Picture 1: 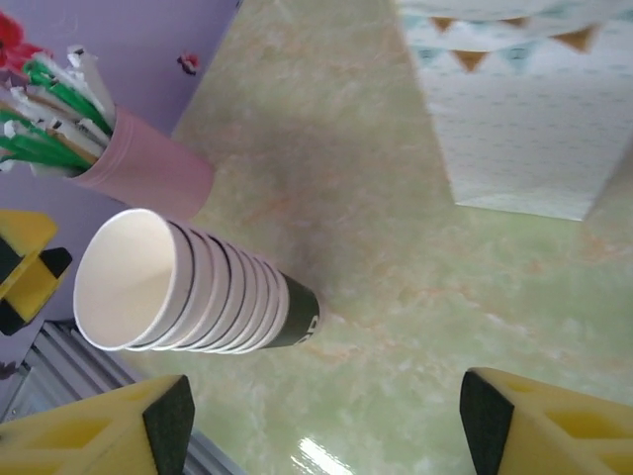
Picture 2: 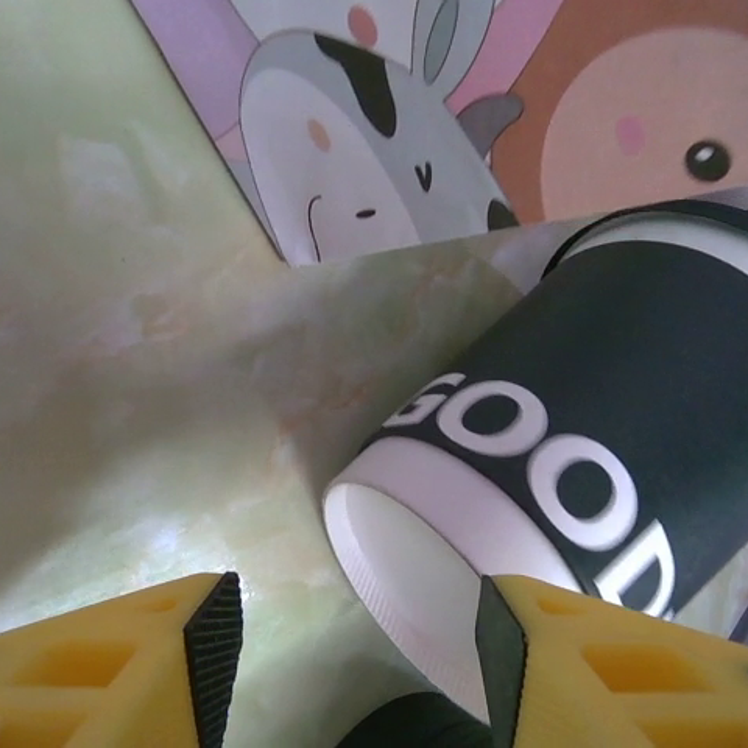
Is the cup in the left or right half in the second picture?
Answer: Right
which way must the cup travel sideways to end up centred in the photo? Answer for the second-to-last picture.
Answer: Right
